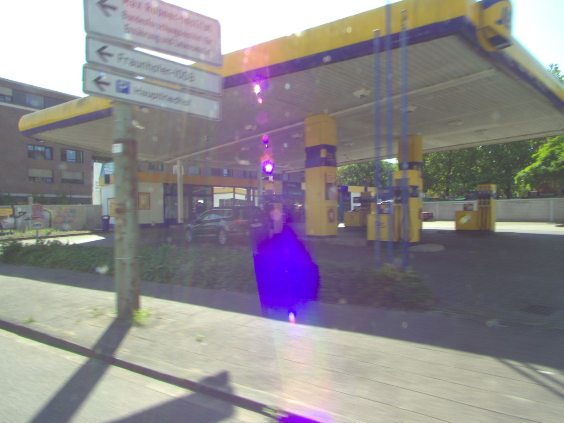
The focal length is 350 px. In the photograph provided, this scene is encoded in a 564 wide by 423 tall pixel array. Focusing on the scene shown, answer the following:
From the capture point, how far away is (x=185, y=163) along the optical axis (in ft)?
84.2

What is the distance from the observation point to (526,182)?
31172mm

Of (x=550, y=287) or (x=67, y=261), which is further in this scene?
(x=67, y=261)

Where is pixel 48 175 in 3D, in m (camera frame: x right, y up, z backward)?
(-30.99, 4.59, -45.44)

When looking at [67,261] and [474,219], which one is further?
[474,219]

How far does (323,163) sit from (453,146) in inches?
466

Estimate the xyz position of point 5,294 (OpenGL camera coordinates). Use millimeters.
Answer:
(-5183, -1496, -6373)

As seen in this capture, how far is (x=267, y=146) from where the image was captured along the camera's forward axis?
1932 centimetres

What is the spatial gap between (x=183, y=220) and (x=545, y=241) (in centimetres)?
1922

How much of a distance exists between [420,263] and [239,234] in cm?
636

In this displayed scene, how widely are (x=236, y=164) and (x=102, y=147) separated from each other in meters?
10.3

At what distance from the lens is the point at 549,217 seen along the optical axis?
30787 millimetres

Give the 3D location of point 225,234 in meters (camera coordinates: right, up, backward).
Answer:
(-2.17, -0.84, -13.12)

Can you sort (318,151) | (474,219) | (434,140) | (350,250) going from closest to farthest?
1. (350,250)
2. (318,151)
3. (474,219)
4. (434,140)

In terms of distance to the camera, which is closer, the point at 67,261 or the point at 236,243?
the point at 67,261

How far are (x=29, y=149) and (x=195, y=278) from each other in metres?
48.5

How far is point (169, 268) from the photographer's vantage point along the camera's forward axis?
7448mm

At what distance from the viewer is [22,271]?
8845 millimetres

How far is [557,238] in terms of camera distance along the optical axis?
14.1 metres

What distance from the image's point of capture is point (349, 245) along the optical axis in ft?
38.4

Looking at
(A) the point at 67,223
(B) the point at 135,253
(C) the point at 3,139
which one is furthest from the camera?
(C) the point at 3,139

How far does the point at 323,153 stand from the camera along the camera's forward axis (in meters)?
13.0

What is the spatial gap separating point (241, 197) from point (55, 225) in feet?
49.4
